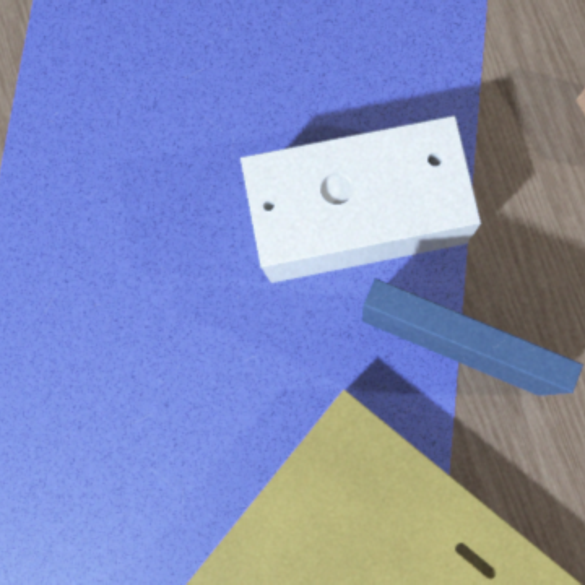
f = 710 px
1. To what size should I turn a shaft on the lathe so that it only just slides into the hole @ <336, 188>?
18mm.
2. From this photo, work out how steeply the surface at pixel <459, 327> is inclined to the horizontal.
0°.
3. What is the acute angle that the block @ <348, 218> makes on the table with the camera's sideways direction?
11°.
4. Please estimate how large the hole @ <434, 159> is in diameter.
8mm.
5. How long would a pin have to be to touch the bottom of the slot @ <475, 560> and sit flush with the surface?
9mm.
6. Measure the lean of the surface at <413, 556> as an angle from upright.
90°.
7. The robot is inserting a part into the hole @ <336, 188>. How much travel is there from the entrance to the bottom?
4mm.
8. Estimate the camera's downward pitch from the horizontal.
79°.
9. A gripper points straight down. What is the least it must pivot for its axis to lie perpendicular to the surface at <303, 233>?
0°.
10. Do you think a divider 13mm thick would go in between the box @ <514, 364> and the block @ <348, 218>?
Yes.
